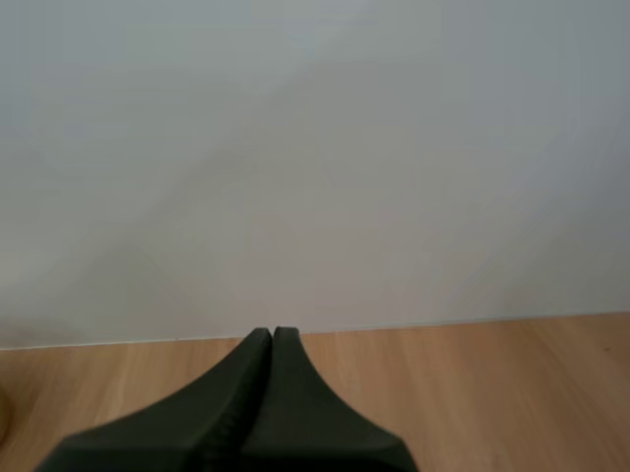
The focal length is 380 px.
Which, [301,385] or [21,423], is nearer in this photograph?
[301,385]

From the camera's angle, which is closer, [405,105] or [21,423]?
[405,105]

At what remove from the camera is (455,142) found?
13.15 inches

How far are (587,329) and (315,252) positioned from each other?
1.193 feet

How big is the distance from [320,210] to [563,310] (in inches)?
14.13

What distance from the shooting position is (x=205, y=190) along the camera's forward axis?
0.349 meters

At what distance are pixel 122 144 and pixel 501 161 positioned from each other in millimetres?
334

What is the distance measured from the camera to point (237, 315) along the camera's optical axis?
0.460 meters

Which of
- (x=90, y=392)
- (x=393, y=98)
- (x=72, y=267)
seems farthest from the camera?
(x=90, y=392)

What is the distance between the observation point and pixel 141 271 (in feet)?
1.340

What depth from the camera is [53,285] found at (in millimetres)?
415

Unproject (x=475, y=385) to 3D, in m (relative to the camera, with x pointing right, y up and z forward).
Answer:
(0.178, -0.164, 0.425)

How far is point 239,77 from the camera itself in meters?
0.289

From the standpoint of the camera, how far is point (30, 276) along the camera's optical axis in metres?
0.404

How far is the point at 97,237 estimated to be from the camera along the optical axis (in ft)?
1.232

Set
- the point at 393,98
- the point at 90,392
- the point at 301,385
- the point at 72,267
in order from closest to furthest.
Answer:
the point at 301,385, the point at 393,98, the point at 72,267, the point at 90,392

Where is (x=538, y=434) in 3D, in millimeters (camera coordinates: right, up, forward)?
(222, -195, 379)

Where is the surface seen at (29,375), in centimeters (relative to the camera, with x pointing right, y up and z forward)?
(-35.5, -16.7, 46.5)

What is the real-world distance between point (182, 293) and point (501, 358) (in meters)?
0.381

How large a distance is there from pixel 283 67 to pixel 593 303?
0.478m

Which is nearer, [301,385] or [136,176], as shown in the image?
[301,385]

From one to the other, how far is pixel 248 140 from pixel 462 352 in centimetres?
35.0

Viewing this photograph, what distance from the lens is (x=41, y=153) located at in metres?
0.317
